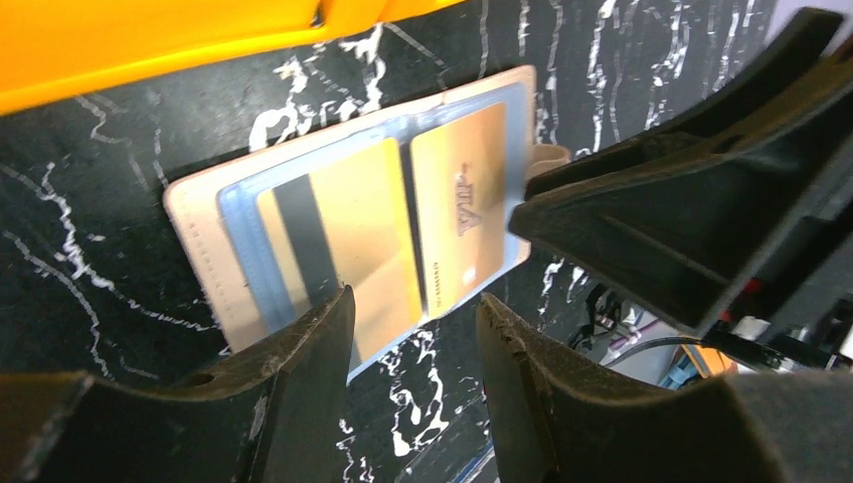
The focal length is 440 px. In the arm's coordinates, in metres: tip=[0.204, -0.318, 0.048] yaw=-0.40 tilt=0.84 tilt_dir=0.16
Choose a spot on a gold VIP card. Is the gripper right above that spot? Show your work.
Gold VIP card: at (457, 151)
Spot straight below the gripper: (365, 269)
Offset right in the picture ≈ 0.047 m
Offset up in the picture ≈ 0.037 m
Picture right, in the arm's axes = (cos(yaw), sin(yaw)) = (cos(-0.40), sin(-0.40)) = (0.921, -0.389)
Picture up, in the arm's axes = (-sin(yaw), cos(yaw)) = (0.389, 0.921)
Move = offset right × picture right + offset up × picture up = 0.047 × (0.921, -0.389) + 0.037 × (0.389, 0.921) = (0.058, 0.016) m
New position = tip + move = (0.204, -0.318) + (0.058, 0.016) = (0.262, -0.302) m
Length of the move = √(0.058² + 0.016²) = 0.060 m
Lined up (within 0.02 m)? 0.060 ≥ 0.02, so no
